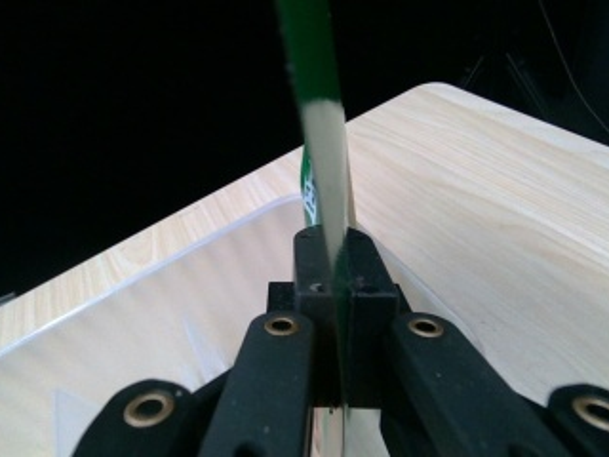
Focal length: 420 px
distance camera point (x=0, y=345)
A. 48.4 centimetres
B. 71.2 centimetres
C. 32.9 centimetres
C. 32.9 centimetres
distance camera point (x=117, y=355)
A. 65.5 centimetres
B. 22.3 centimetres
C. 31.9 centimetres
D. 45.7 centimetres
B. 22.3 centimetres
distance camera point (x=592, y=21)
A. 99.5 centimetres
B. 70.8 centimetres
A. 99.5 centimetres
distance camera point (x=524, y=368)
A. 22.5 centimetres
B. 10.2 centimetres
A. 22.5 centimetres
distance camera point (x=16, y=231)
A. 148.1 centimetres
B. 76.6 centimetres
B. 76.6 centimetres
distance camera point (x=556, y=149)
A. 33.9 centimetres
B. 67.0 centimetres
A. 33.9 centimetres
